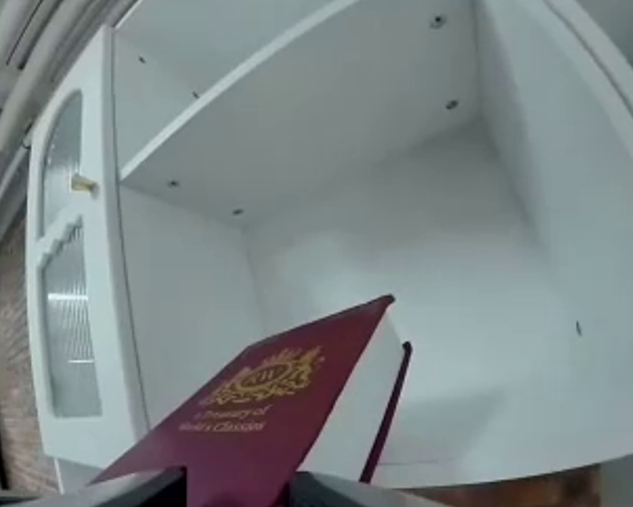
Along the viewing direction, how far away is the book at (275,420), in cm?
Approximately 12.0 cm.
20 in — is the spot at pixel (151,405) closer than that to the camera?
Yes.
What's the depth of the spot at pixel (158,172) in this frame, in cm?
Approximately 33.2 cm.
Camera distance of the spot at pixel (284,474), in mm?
Approximately 96 mm.
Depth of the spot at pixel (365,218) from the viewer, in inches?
Approximately 17.6 in.
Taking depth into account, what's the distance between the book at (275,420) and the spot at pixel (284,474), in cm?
Approximately 2.6 cm.
